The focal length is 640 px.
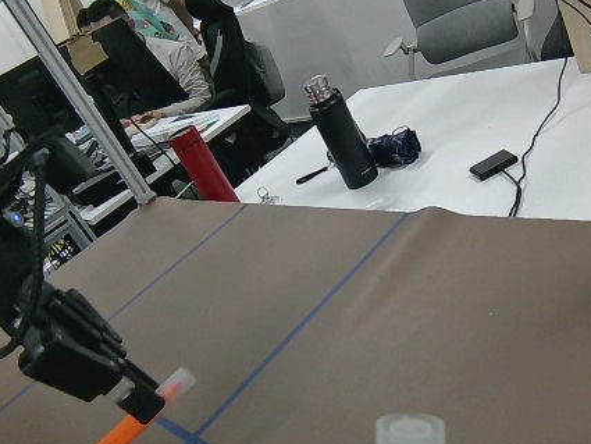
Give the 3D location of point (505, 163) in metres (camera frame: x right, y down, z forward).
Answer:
(0.354, -0.099, 1.055)

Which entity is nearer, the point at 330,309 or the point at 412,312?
the point at 412,312

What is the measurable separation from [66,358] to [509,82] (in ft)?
3.81

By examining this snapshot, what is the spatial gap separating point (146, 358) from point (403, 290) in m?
0.37

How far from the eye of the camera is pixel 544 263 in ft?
2.09

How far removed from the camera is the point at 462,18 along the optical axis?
2468mm

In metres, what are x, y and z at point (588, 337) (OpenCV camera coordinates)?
(0.250, 0.099, 0.528)

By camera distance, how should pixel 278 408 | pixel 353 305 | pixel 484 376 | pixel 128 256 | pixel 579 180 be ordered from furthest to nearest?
pixel 128 256 > pixel 579 180 > pixel 353 305 > pixel 278 408 > pixel 484 376

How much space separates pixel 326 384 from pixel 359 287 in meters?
0.15

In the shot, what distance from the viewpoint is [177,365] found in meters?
0.83

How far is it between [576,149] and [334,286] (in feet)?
1.60

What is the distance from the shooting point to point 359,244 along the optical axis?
859 mm

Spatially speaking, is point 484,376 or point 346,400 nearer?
point 484,376

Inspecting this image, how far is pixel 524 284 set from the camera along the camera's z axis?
24.63 inches

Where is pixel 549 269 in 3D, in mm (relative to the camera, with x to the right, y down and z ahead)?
(255, 48, 624)

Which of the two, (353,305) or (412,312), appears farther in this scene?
(353,305)

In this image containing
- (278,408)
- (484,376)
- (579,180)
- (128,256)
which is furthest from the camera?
(128,256)

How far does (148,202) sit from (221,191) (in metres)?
0.19

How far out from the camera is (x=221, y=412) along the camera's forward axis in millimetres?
700

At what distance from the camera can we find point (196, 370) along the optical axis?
79.7 centimetres

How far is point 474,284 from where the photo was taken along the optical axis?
66.5cm

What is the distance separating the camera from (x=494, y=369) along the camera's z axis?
1.814ft

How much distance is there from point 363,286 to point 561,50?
2.998 ft
